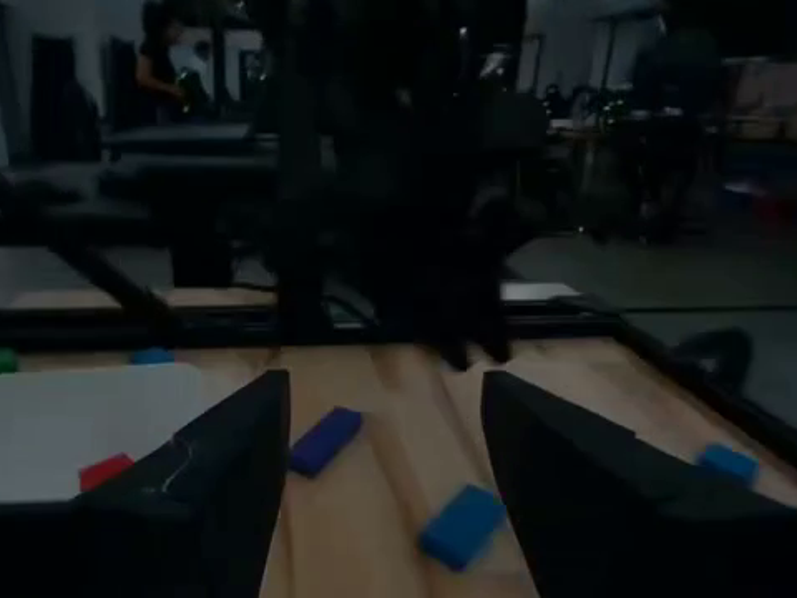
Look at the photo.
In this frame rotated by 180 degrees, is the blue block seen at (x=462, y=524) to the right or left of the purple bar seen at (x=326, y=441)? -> left
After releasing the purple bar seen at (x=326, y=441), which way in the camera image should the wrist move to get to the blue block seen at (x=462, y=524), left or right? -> right
